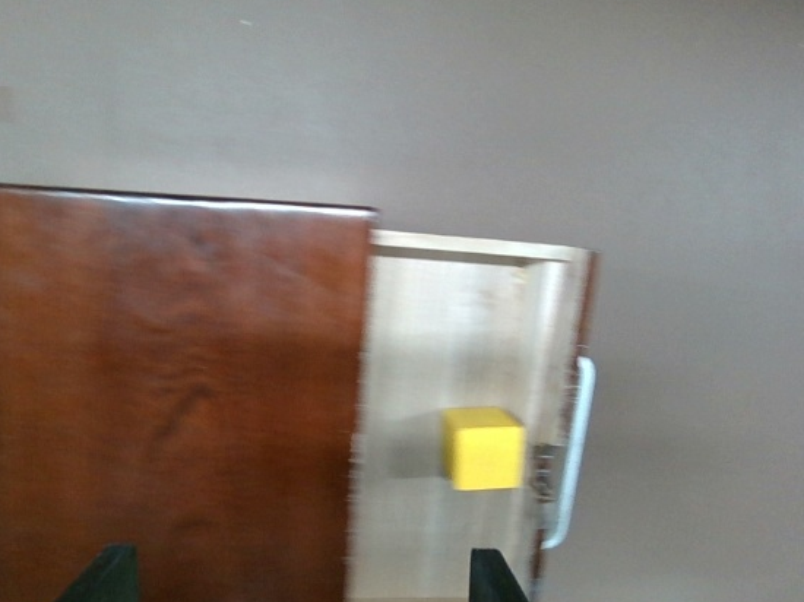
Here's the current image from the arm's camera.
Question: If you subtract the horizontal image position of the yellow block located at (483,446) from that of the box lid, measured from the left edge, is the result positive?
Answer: No

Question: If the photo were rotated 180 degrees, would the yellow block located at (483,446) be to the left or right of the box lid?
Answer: Left

